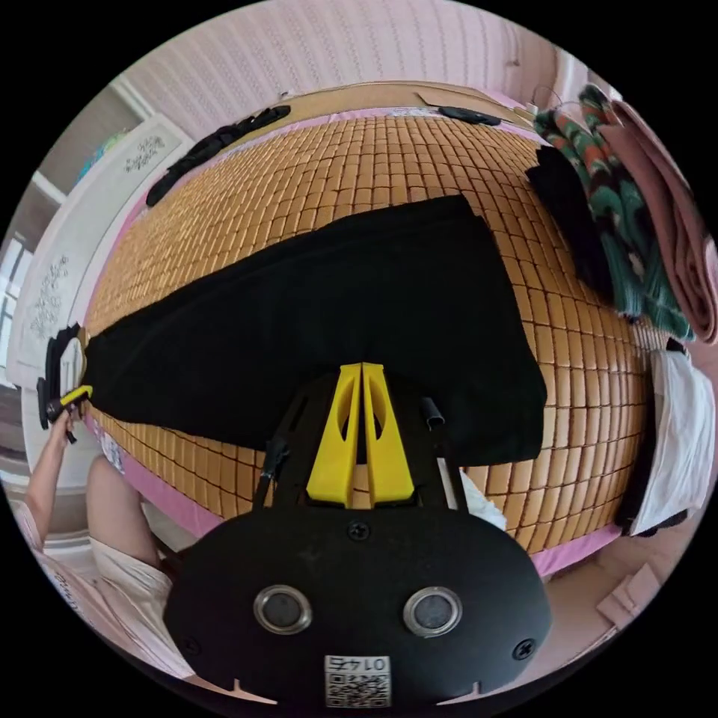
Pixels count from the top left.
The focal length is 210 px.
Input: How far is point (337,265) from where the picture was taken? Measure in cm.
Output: About 17.8 cm
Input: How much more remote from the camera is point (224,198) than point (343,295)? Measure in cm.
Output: About 9.4 cm
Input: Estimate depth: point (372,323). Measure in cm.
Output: About 16.2 cm
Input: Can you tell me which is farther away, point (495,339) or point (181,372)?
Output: Point (181,372)
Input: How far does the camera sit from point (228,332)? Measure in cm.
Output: About 18.7 cm
